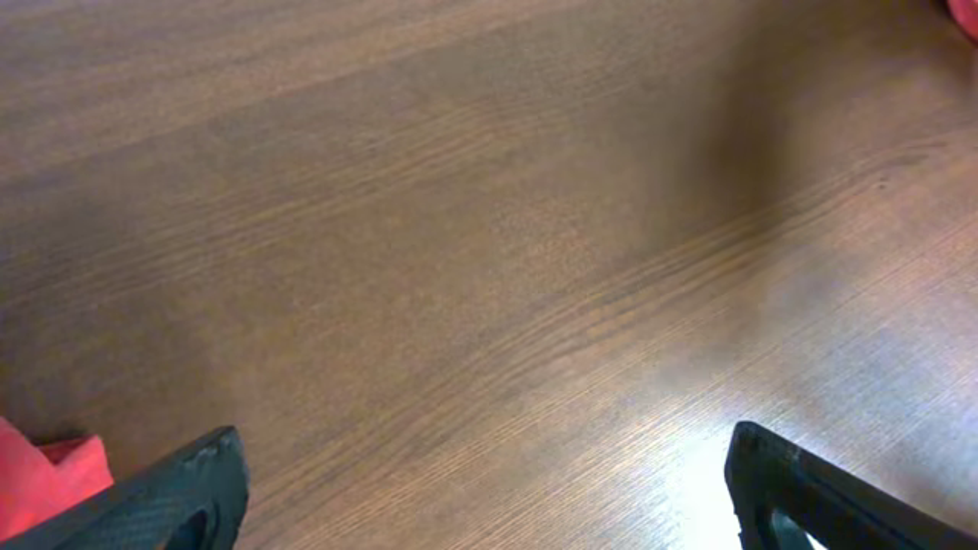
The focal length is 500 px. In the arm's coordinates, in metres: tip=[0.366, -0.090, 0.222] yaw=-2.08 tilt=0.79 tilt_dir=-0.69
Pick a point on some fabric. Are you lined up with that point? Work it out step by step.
Fabric: at (52, 474)
Where the gripper would land, going straight down: (422, 443)
Error right in the image ≈ -0.173 m
Error up in the image ≈ -0.015 m
Image right, in the arm's axes = (cos(yaw), sin(yaw)) = (cos(-2.08), sin(-2.08)) = (-0.487, -0.873)
Image up, in the arm's axes = (-sin(yaw), cos(yaw)) = (0.873, -0.487)
Move = error right × image right + error up × image up = -0.173 × (-0.487, -0.873) + (-0.015) × (0.873, -0.487) = (0.071, 0.158) m
Goal = tip + move = (0.366, -0.090) + (0.071, 0.158) = (0.437, 0.068) m
Length of the move = √(0.071² + 0.158²) = 0.173 m
Lined up (within 0.02 m)? 0.173 ≥ 0.02, so no
